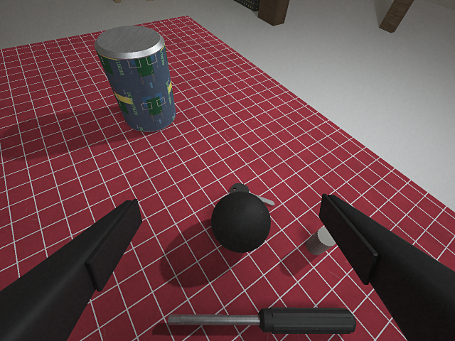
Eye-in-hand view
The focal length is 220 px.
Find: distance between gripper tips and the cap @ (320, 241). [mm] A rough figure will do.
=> The cap @ (320, 241) is 134 mm away.
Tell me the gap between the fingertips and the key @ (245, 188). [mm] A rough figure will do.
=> Estimated at 154 mm.
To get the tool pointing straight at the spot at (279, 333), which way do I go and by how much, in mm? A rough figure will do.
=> Just 41 mm to the right and 130 mm down.
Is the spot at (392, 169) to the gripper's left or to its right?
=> The spot at (392, 169)? right.
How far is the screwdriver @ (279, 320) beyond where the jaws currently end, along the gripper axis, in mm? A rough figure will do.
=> That'd be 21 mm.
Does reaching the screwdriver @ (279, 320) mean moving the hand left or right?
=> I'm going with right.
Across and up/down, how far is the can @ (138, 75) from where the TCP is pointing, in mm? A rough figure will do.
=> Approximately 98 mm to the left and 61 mm up.
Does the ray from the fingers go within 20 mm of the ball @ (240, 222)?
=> No.
